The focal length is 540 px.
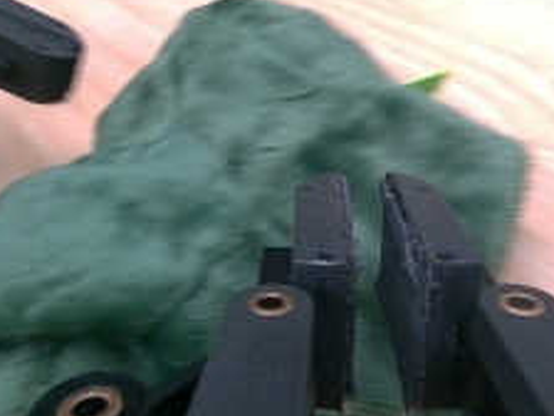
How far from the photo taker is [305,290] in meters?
0.076

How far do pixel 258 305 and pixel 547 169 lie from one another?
154 millimetres

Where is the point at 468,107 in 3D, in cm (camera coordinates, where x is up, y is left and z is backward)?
(4.1, -7.8, -21.2)

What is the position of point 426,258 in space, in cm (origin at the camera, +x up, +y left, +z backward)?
(-0.7, -2.1, -7.4)

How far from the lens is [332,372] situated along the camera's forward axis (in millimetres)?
74

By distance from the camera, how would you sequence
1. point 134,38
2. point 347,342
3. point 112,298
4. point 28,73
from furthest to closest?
point 134,38
point 28,73
point 112,298
point 347,342

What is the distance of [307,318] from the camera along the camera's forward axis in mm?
67

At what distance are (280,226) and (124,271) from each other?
3.3 centimetres

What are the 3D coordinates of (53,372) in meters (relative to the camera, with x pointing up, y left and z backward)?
(-0.032, 0.044, -0.110)

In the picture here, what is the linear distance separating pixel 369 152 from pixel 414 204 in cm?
4.2

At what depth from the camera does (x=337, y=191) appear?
9.4 cm

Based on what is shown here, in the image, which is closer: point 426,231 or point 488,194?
point 426,231

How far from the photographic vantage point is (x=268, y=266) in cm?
8.7

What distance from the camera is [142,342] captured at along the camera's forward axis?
0.379 feet

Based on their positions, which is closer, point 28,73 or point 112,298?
point 112,298

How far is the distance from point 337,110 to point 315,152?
0.013m

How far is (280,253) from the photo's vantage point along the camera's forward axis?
90mm

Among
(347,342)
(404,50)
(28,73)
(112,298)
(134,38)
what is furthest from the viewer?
(134,38)

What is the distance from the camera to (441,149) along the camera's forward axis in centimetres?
12.7

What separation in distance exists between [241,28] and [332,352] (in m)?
0.133

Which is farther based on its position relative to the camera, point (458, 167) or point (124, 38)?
point (124, 38)

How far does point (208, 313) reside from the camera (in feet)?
0.358
